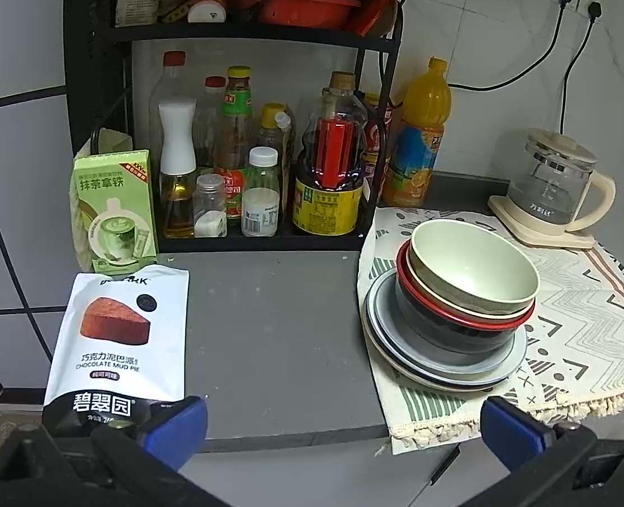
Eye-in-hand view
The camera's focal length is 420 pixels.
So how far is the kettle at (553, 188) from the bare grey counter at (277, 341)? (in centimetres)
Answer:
55.6
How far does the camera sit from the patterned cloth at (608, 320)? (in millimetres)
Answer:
557
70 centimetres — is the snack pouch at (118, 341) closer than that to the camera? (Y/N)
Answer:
Y.
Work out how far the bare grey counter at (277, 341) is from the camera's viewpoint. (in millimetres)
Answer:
470
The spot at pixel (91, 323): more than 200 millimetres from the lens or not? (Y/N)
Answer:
Y.
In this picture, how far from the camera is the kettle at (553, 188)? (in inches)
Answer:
25.9
